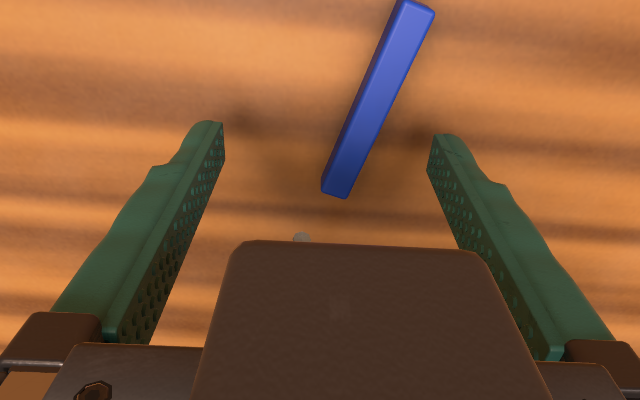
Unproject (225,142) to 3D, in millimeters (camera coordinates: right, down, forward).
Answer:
(-45, -27, 201)

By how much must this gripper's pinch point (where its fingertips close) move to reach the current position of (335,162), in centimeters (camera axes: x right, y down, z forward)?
(0.4, 0.4, 2.4)

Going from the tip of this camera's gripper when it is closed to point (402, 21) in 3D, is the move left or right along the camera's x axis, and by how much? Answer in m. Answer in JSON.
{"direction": "right", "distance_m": 0.028}

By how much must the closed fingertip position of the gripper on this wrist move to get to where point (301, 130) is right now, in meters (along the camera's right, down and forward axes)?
(-0.012, -0.011, 0.031)

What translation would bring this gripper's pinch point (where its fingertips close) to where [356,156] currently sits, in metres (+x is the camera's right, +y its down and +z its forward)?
(0.013, 0.002, 0.022)

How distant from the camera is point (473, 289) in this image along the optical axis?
0.05m

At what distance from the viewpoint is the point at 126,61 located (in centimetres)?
18.1

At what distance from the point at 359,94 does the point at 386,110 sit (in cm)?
1.3

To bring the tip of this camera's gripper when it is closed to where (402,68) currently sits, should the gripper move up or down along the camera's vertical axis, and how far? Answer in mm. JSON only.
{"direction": "up", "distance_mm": 31}

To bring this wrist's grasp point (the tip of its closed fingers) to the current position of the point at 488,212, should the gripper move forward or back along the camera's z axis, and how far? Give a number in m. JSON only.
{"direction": "back", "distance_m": 0.049}

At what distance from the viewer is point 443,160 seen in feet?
0.49

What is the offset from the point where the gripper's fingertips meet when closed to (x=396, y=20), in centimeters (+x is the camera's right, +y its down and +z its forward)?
(2.6, -4.6, -0.9)

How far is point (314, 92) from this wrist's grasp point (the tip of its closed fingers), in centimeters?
3.4

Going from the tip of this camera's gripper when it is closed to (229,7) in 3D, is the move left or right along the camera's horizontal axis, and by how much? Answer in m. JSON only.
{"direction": "left", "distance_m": 0.039}

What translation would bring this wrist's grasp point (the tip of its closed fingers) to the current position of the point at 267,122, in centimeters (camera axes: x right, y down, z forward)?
(-2.7, -1.5, 2.8)

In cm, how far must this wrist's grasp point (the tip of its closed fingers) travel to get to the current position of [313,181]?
4.8

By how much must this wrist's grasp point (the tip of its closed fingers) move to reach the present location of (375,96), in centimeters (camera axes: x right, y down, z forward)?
(2.0, -2.2, 0.7)

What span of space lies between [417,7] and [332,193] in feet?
0.28

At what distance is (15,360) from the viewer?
68 mm
